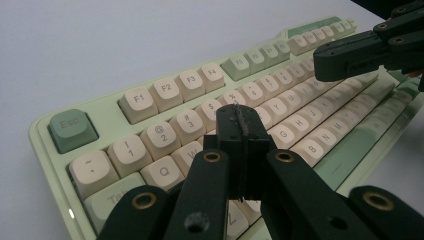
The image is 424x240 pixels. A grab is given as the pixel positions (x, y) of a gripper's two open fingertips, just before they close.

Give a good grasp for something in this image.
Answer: [[28, 147], [109, 114]]

